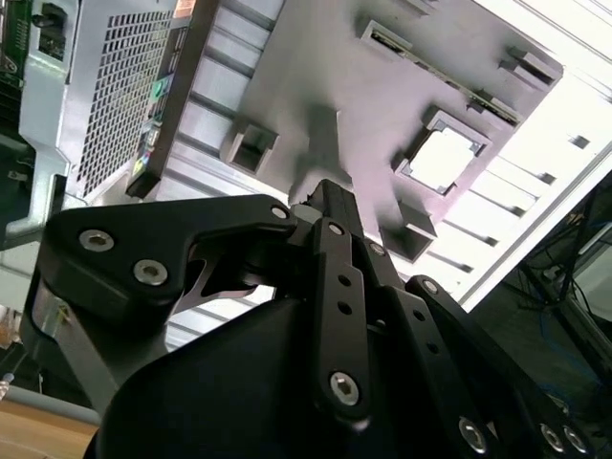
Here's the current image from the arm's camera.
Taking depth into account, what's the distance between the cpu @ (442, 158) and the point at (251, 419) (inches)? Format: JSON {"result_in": 11.9}
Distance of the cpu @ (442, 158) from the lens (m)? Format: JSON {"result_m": 0.321}
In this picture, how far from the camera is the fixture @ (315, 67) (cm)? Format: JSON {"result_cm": 30.3}
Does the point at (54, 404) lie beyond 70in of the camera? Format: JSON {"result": false}
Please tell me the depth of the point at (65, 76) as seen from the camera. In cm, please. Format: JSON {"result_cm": 15.6}
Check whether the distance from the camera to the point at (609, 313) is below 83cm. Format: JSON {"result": false}
